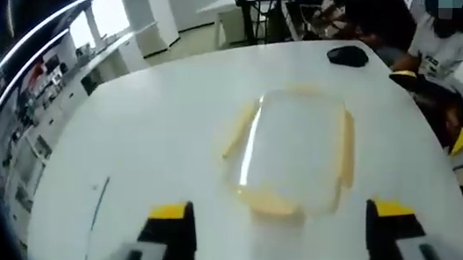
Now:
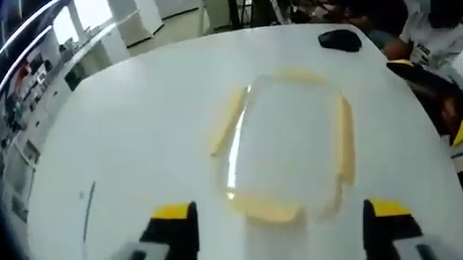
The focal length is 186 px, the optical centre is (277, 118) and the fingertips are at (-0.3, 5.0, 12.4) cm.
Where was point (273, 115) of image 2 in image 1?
[282, 124]
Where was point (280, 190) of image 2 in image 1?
[284, 188]
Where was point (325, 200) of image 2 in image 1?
[323, 200]
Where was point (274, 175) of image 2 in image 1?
[280, 175]
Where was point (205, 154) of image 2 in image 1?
[215, 156]
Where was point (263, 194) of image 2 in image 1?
[268, 191]
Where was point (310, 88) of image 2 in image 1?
[317, 101]
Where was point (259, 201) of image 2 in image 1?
[263, 196]
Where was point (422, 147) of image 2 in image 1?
[423, 156]
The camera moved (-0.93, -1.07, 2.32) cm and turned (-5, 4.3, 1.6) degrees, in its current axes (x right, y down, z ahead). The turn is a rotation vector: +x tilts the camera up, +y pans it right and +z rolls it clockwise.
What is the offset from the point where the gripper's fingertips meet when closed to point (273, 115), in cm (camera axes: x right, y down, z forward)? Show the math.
Same point in image 1: (282, 124)
Lens distortion: small
Without the rotation = (282, 124) rotated by (5, -4.3, -1.6) degrees = (268, 108)
Parallax in y = 108 − 115 = -7 px, too small to triangulate
Depth by eye ≈ 25.0 cm
Right of the camera = (x − centre x) × depth ÷ focal length = (273 − 277) × 25.0 ÷ 186 = -0.5 cm
Down from the camera = (y − centre y) × depth ÷ focal length = (115 − 118) × 25.0 ÷ 186 = -0.4 cm
From the fingertips = (right, down, depth) − fingertips = (-0.5, -0.4, 25.0) − (-0.3, 5.0, 12.4) = (-0.2, -5.4, 12.6) cm
Would closing now pinch that exact spot? no
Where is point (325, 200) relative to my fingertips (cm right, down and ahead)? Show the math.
Same point in image 1: (323, 200)
Lens distortion: small
Without the rotation = (323, 200) rotated by (5, -4.3, -1.6) degrees = (309, 179)
Parallax in y = 179 − 200 = -21 px
Pixels from centre = 179 − 118 = 61 px
Depth = (focal length × move down − pixels from centre × move ahead) ÷ parallax = (186 × (-1.07) − 61 × 2.32) ÷ (-21) = (-199.02 − 141.52) ÷ (-21) = -340.54 ÷ (-21) = 16.2 cm
Right of the camera ≈ 4.6 cm
Down from the camera ≈ 7.9 cm
From the fingertips = (right, down, depth) − fingertips = (4.6, 7.9, 16.2) − (-0.3, 5.0, 12.4) = (4.9, 2.9, 3.8) cm
Would closing now pinch that exact spot? no
